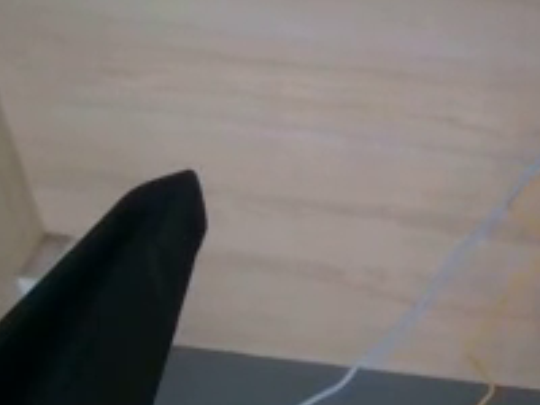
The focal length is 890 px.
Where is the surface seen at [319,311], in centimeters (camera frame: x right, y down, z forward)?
(7.5, 15.3, 127.6)

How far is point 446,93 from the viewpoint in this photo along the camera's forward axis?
3.239 ft

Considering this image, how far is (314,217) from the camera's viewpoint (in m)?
1.160

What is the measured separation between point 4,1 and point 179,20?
0.192m

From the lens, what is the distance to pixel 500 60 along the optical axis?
941 mm

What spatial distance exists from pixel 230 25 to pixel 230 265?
37.1 cm

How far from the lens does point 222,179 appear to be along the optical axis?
1166 mm

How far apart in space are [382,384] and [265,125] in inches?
17.11

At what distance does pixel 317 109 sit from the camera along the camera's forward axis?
3.457 ft

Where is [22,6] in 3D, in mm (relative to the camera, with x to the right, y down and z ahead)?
(-253, -210, 1076)

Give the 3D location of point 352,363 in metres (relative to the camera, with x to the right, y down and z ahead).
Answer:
(0.125, 0.235, 1.325)

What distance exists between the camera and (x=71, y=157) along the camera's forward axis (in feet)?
3.960

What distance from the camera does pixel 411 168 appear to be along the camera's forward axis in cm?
106.6

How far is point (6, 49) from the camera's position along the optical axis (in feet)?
3.685

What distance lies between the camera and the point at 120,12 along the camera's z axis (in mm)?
1045

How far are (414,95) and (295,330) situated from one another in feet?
1.480
